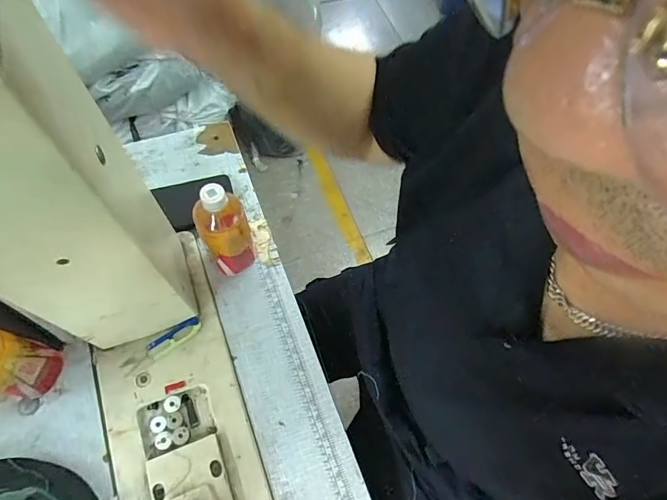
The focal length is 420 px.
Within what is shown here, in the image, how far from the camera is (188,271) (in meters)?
0.65

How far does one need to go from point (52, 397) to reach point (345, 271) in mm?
473

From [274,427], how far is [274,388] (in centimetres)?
5.0

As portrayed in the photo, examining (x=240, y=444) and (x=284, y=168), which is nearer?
(x=240, y=444)

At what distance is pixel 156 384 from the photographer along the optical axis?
1.919ft

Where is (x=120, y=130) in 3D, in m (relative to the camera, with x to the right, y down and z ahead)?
(-0.602, -0.337, 1.195)

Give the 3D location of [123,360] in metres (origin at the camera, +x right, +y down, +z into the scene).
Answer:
(-0.298, 0.156, 0.599)

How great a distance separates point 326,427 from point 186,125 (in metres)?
1.02

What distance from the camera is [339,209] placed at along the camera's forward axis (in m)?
1.56

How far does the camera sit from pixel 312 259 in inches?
58.78

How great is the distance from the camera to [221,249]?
577mm

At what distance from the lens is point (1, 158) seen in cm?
26.6

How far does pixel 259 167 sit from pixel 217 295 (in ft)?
3.21

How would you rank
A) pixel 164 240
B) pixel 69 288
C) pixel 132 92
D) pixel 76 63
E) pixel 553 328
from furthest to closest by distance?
pixel 132 92 > pixel 76 63 > pixel 164 240 > pixel 69 288 > pixel 553 328

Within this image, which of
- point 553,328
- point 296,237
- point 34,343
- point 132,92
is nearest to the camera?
point 553,328

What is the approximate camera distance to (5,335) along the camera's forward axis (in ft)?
1.61

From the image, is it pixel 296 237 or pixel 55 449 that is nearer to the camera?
pixel 55 449

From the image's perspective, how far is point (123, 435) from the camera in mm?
557

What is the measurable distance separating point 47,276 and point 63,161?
162 mm

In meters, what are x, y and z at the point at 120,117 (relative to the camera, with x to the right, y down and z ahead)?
(-0.581, -0.361, 1.156)

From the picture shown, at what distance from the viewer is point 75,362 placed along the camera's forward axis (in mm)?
586

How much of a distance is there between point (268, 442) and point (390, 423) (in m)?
0.17
